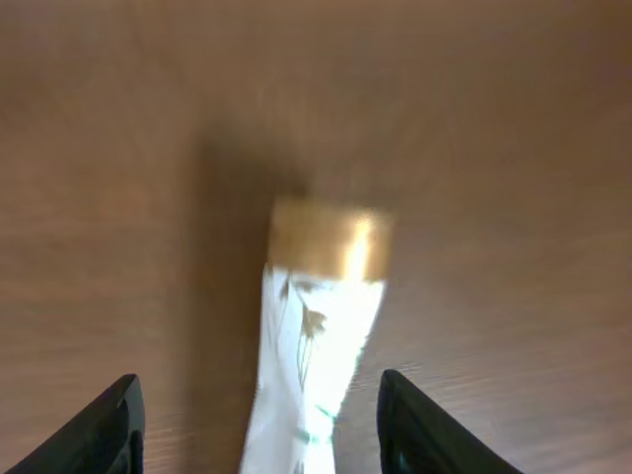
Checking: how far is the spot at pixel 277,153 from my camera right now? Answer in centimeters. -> 21.6
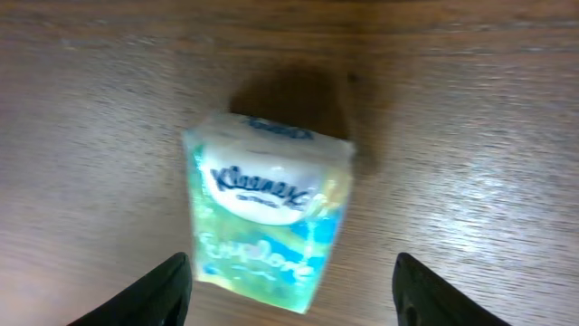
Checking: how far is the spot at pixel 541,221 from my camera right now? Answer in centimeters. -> 10.3
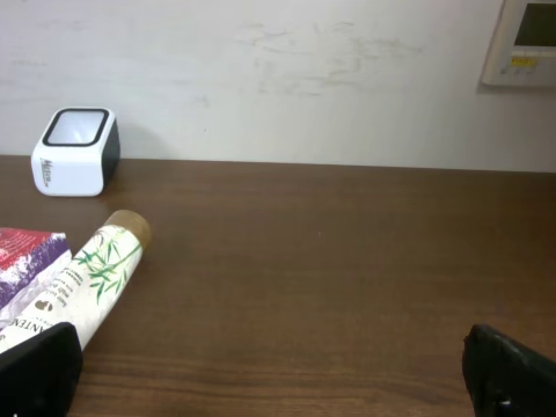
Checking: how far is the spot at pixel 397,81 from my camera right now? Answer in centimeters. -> 57.1
